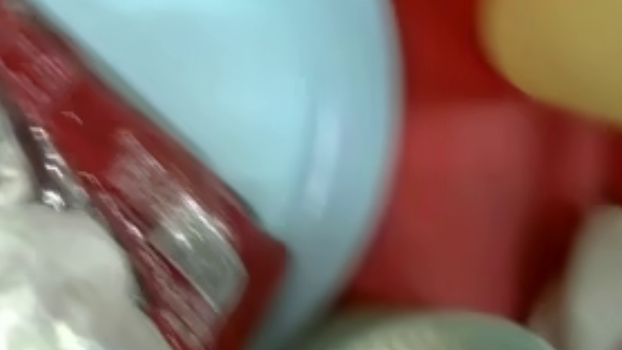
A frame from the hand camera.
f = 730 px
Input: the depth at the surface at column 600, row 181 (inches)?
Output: about 10.9 inches
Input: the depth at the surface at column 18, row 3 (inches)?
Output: about 7.2 inches
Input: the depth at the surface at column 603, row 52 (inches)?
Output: about 7.6 inches
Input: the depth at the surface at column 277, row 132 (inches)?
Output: about 8.9 inches
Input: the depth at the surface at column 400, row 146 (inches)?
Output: about 9.7 inches
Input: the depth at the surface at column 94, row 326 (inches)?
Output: about 6.9 inches
